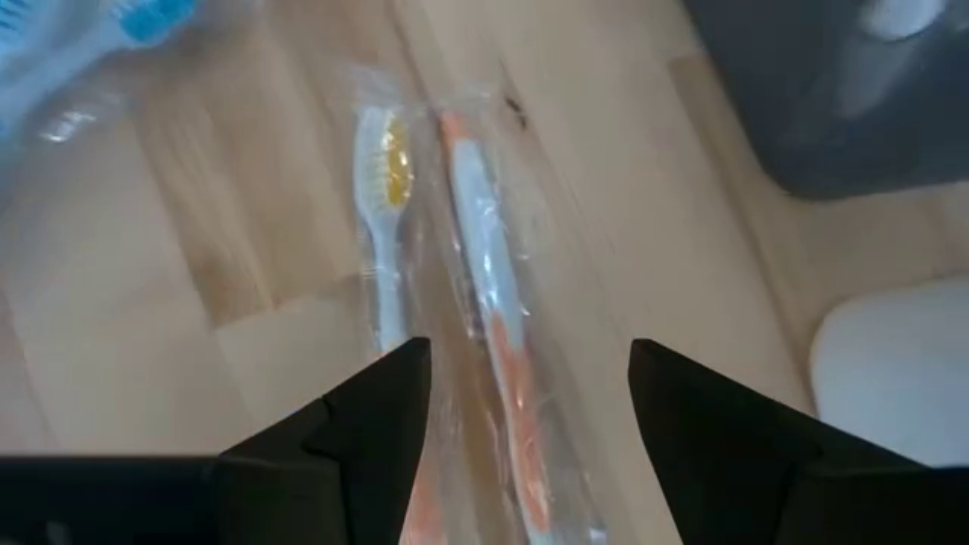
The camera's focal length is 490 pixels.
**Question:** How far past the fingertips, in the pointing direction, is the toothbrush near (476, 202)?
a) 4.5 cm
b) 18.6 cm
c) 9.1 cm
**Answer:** a)

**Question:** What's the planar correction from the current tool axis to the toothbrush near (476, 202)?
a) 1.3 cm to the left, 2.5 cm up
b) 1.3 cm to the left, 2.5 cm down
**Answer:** a)

